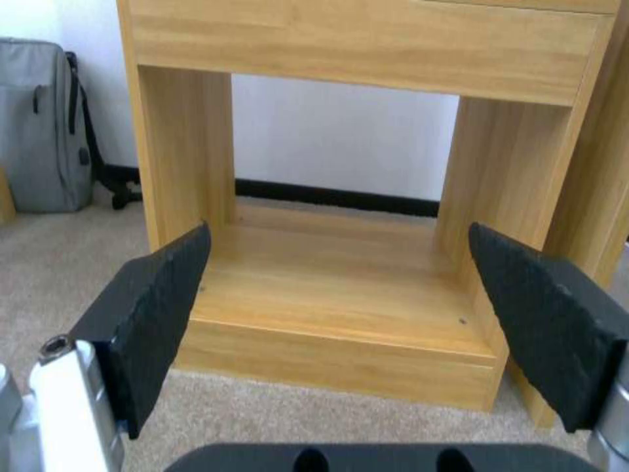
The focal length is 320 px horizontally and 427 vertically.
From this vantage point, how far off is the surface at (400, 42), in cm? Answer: around 38.0 centimeters
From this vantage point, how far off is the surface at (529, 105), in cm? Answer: around 46.9 centimeters
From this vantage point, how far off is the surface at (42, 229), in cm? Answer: around 90.4 centimeters
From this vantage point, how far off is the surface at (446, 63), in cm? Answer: around 38.4 centimeters
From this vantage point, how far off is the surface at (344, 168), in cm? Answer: around 110.0 centimeters
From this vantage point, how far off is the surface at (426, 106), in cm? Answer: around 101.8 centimeters
